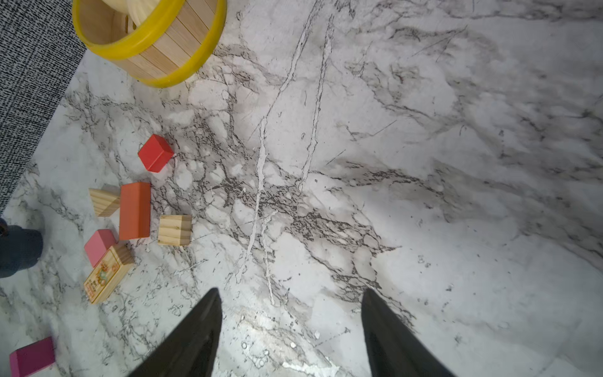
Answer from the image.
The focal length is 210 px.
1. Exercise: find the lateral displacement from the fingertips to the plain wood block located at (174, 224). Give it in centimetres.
12.1 cm left
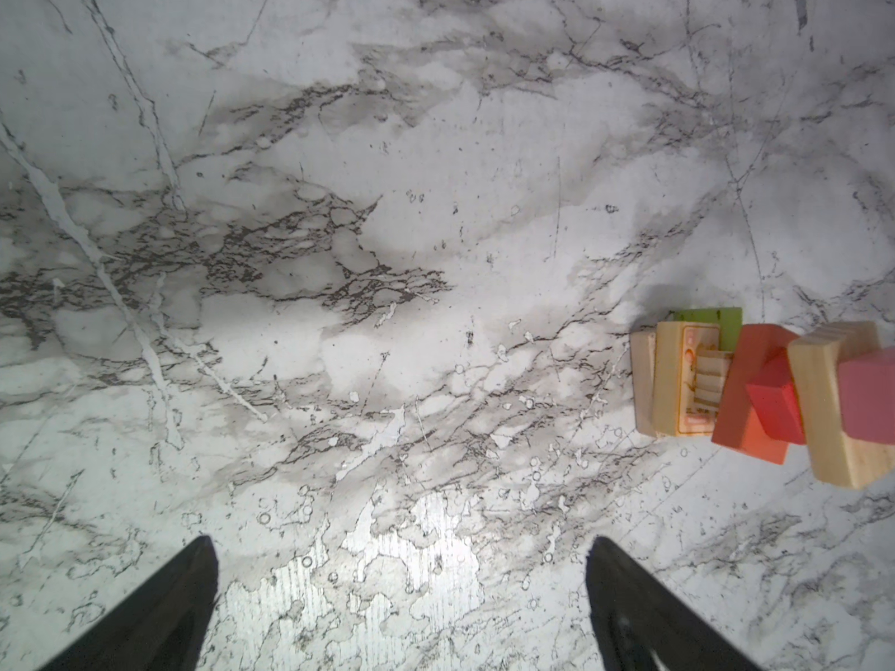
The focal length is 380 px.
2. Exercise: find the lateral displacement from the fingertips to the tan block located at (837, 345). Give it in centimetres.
17.7 cm right
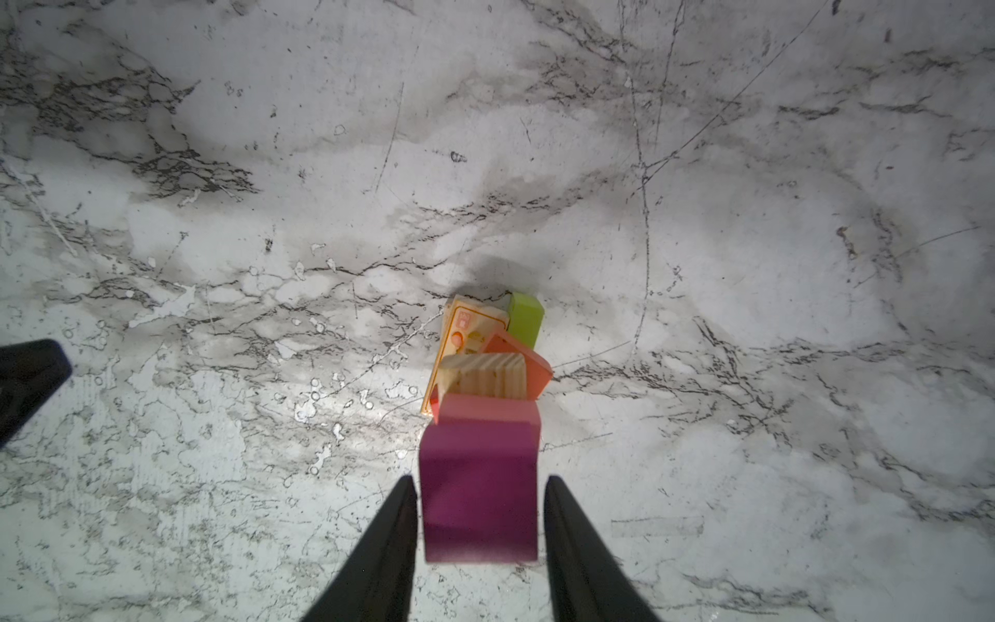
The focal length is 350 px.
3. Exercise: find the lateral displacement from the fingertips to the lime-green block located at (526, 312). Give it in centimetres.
2.3 cm right
